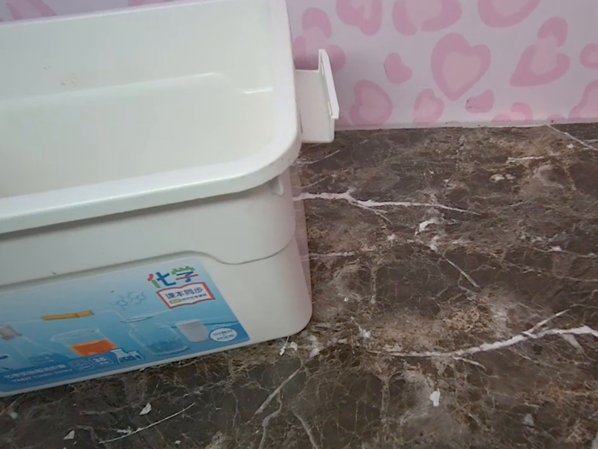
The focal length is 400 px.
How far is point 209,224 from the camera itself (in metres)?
0.235

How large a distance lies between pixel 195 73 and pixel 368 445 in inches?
12.81

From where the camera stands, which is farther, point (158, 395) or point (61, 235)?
point (158, 395)

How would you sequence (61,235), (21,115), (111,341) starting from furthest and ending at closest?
(21,115) > (111,341) > (61,235)

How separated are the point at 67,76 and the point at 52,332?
0.689 feet

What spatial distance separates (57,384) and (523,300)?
37.4 centimetres

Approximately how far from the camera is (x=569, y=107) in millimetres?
484

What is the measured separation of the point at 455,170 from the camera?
0.439 metres

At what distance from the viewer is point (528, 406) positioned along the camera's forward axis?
24.7cm

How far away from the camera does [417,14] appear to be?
0.467 metres

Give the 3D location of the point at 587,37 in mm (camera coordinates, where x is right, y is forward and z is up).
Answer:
(340, 431, 211)

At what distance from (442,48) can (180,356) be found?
422mm

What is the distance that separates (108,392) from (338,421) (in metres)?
0.182

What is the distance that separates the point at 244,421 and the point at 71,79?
301 mm

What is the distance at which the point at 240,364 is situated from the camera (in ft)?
1.087

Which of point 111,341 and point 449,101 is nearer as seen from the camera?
point 111,341

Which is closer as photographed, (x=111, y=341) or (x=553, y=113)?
(x=111, y=341)

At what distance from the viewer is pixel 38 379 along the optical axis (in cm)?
33.6

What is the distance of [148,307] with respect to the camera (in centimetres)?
28.4

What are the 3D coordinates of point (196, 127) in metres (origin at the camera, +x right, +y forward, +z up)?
(-0.089, 0.425, 0.082)

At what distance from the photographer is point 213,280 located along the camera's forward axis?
0.271 m

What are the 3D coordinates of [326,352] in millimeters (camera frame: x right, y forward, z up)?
(23, 320, -97)

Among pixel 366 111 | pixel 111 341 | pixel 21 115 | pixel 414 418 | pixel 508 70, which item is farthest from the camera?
pixel 366 111
